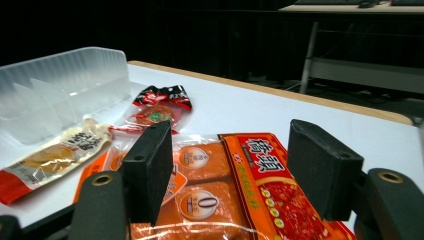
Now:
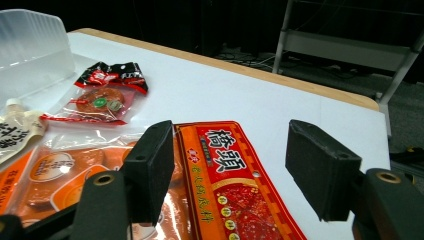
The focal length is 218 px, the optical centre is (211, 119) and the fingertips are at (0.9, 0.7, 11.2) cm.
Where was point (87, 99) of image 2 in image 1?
[145, 114]
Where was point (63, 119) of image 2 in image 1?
[126, 130]
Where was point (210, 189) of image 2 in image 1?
[254, 184]
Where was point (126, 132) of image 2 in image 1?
[178, 140]
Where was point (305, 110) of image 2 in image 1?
[336, 125]
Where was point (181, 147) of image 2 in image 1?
[227, 151]
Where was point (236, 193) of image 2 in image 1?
[277, 188]
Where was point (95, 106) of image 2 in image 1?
[151, 120]
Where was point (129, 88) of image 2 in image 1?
[177, 106]
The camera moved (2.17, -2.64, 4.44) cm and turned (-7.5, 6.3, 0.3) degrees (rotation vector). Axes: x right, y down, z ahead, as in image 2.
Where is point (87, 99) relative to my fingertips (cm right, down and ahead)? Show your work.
Match in image 1: (145, 114)
Lens distortion: small
Corrected for the turn = (145, 114) rotated by (7.5, -6.3, -0.3) degrees = (117, 85)
Parallax in x = 117 - 87 = 30 px
Pixels from centre = 117 - 211 = -94 px
Depth = (focal length · move right - pixels from centre · move ahead) / parallax = (218 · 2.17 - (-94) · 4.44) / 30 = (473.06 - (-417.36)) / 30 = 890.42 / 30 = 29.7 cm
Right of the camera = (x - centre x) · depth / focal length = (87 - 211) · 29.7 / 218 = -16.9 cm
Down from the camera = (y - centre y) · depth / focal length = (99 - 119) · 29.7 / 218 = -2.7 cm
From the fingertips = (right, down, depth) - fingertips = (-16.9, -2.7, 29.7) - (0.9, 0.7, 11.2) = (-17.8, -3.4, 18.5) cm
Between the fingers? no
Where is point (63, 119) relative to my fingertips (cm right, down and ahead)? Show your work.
Match in image 1: (126, 130)
Lens distortion: small
Corrected for the turn = (126, 130) rotated by (7.5, -6.3, -0.3) degrees = (97, 102)
Parallax in x = 97 - 63 = 34 px
Pixels from centre = 97 - 211 = -114 px
Depth = (focal length · move right - pixels from centre · move ahead) / parallax = (218 · 2.17 - (-114) · 4.44) / 34 = (473.06 - (-506.16)) / 34 = 979.22 / 34 = 28.8 cm
Right of the camera ≈ -19.8 cm
Down from the camera ≈ -0.1 cm
From the fingertips = (right, down, depth) - fingertips = (-19.8, -0.1, 28.8) - (0.9, 0.7, 11.2) = (-20.7, -0.8, 17.6) cm
Between the fingers? no
